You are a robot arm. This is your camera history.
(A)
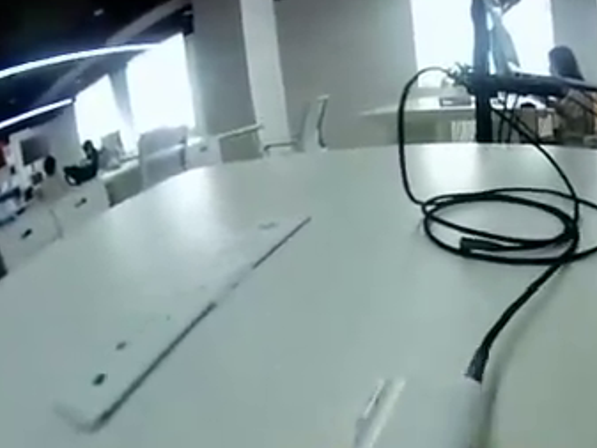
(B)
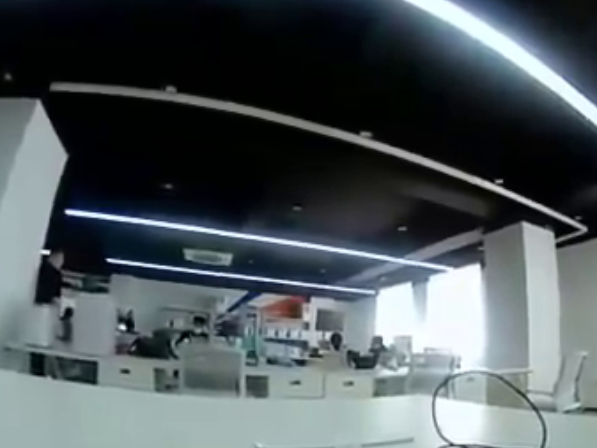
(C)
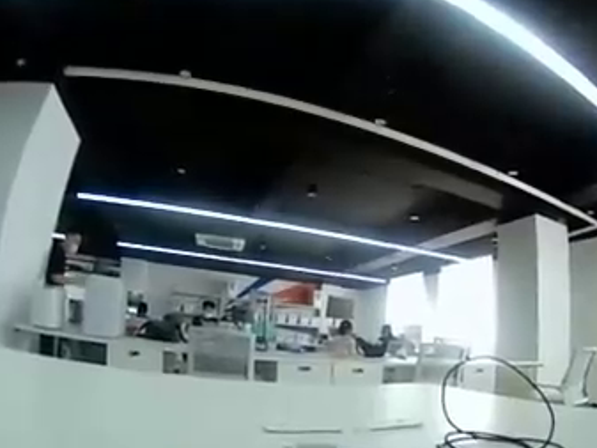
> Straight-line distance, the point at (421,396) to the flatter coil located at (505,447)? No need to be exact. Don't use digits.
five hundred seventy-three millimetres
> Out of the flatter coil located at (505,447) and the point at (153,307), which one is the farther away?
the point at (153,307)
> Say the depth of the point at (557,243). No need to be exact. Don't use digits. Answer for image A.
two hundred thirty-two millimetres
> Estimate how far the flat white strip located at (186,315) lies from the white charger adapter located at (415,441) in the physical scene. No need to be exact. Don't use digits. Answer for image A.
two hundred millimetres
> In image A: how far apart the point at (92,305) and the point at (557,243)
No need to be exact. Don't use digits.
four hundred four millimetres
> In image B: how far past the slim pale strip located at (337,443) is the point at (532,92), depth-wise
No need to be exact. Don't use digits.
two thousand one hundred thirty-nine millimetres
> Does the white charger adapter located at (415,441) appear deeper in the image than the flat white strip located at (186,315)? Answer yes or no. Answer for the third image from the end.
no
